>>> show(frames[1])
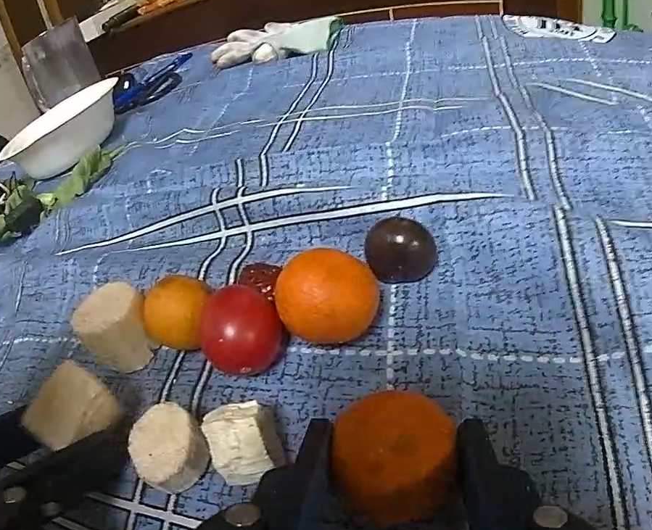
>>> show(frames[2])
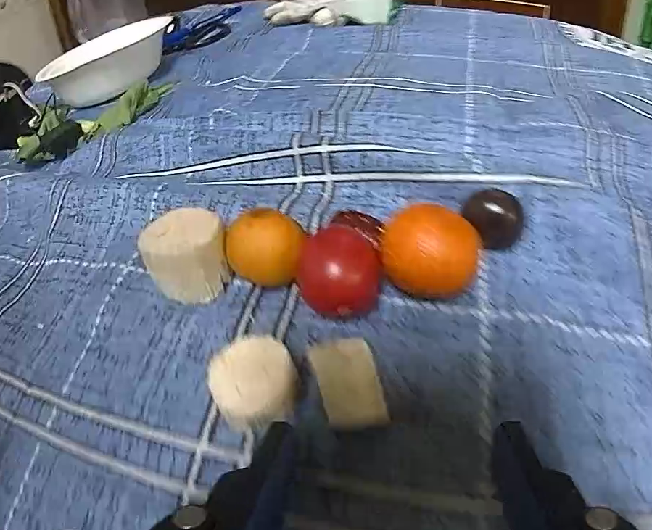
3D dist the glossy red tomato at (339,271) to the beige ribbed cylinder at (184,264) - 5.9 cm
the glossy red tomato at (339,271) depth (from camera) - 14.8 cm
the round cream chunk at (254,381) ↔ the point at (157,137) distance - 20.6 cm
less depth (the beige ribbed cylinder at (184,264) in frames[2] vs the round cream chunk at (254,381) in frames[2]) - the round cream chunk
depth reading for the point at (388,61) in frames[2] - 34.3 cm
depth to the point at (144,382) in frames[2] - 15.0 cm
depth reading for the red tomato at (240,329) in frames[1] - 14.8 cm
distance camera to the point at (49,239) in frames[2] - 22.4 cm
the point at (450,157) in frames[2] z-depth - 21.2 cm
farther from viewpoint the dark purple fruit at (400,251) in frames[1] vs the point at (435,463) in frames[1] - the dark purple fruit at (400,251) in frames[1]
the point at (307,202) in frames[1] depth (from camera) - 22.0 cm
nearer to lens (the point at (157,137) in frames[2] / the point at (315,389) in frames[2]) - the point at (315,389) in frames[2]
